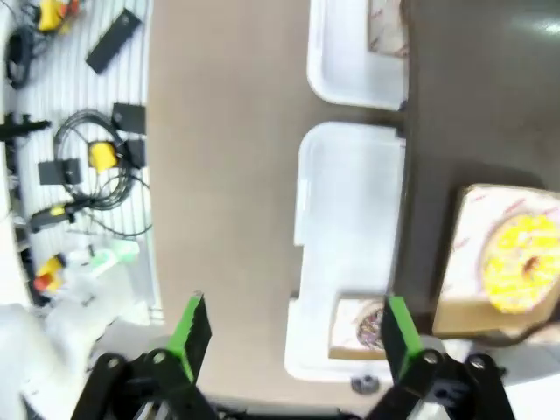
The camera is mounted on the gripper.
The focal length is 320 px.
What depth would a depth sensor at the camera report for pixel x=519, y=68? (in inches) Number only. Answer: 9.0
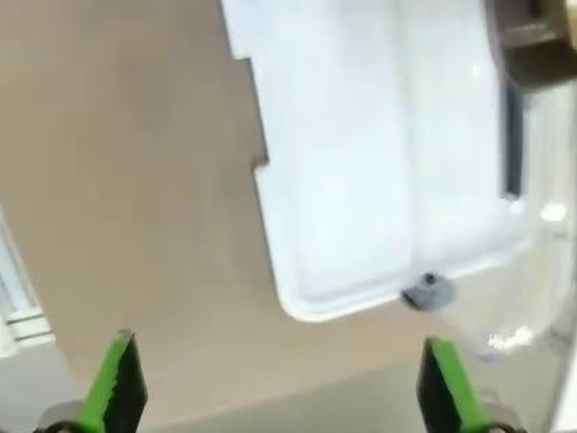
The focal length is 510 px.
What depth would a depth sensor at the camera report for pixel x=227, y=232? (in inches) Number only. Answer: 19.3
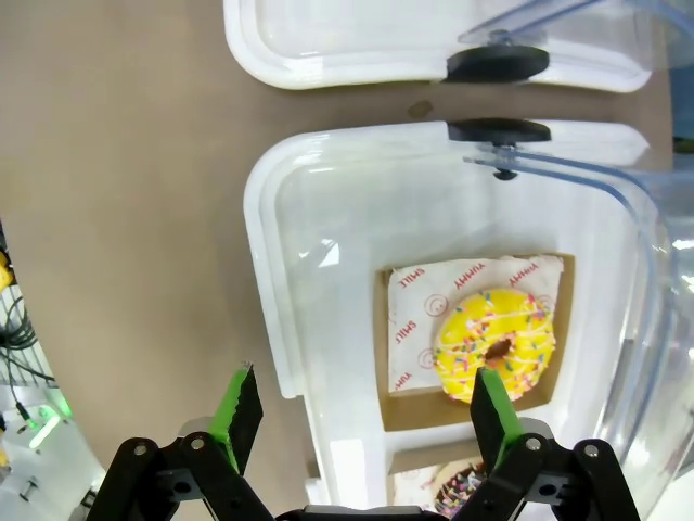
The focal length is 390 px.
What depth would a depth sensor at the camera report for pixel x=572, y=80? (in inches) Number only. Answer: 8.5
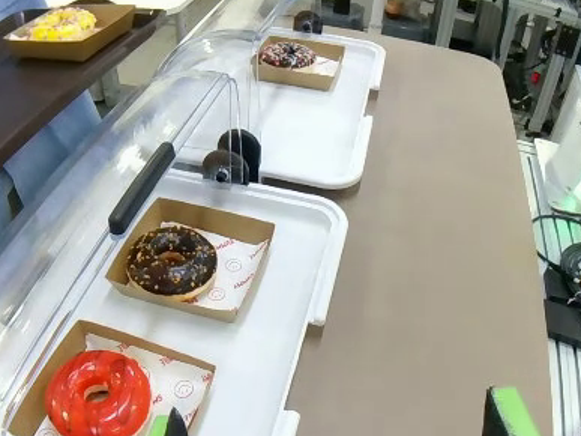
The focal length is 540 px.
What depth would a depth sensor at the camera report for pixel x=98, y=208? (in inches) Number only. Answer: 22.4
